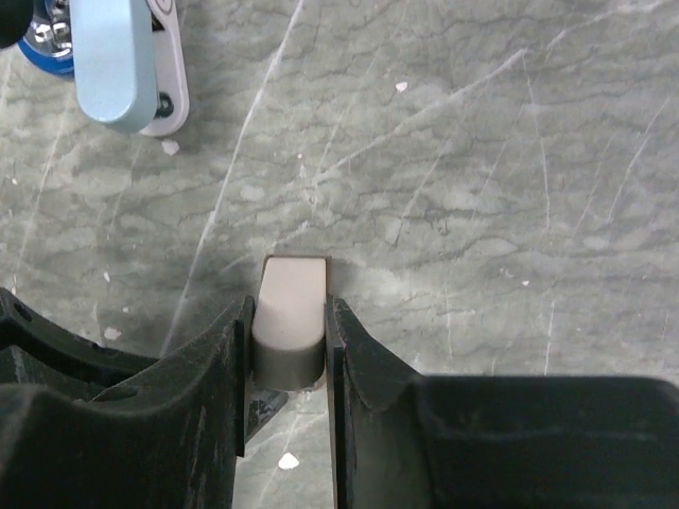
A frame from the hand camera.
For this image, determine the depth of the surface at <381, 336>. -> about 0.208 m
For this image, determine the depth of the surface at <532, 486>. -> about 0.030 m
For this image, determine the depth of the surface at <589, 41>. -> about 0.174 m
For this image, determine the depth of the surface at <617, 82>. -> about 0.177 m
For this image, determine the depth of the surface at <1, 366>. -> about 0.113 m
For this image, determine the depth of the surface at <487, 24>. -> about 0.174 m
